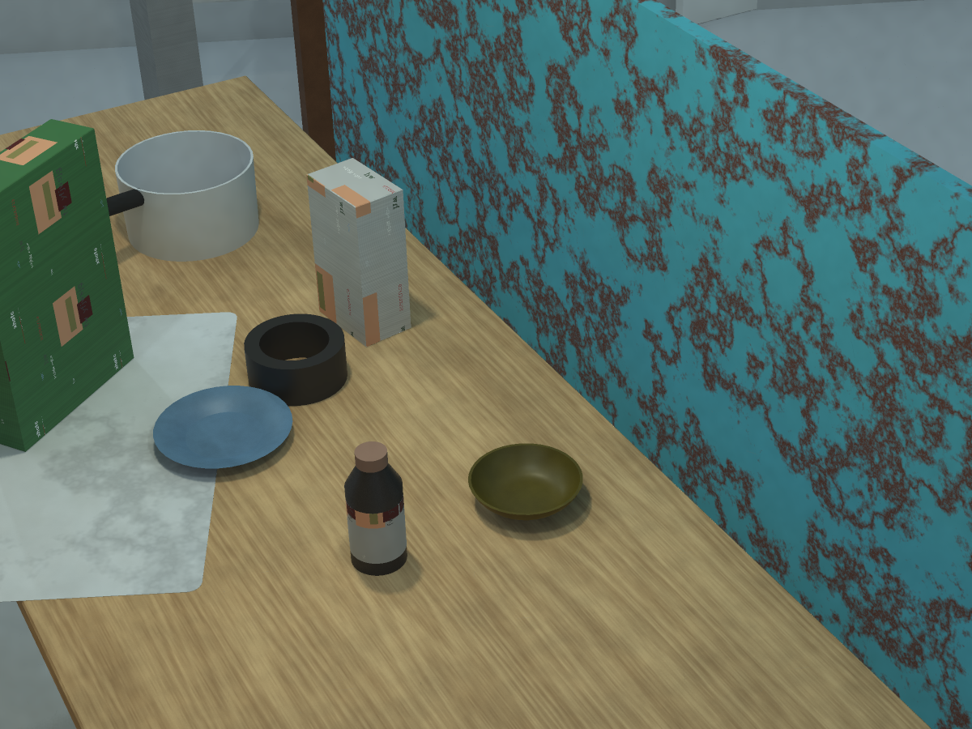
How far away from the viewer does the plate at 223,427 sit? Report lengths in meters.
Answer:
1.76
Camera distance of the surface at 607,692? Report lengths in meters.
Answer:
1.44
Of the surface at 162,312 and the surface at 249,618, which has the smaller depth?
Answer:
surface at 249,618
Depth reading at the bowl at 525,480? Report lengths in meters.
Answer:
1.68
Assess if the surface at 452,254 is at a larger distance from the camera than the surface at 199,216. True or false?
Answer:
True
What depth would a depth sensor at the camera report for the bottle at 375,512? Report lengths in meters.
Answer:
1.53
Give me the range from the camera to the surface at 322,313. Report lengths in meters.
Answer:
1.95
